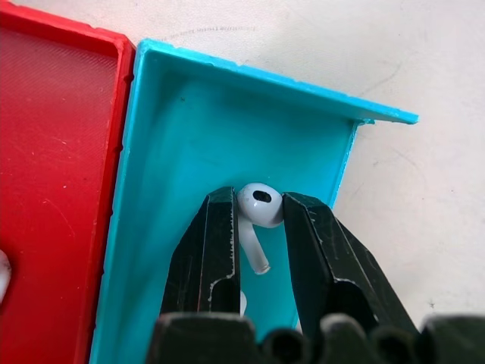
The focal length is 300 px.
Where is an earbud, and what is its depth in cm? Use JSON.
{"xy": [259, 203], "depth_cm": 9.4}
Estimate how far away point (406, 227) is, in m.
0.133
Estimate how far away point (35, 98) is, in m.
0.092
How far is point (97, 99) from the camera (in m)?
0.097
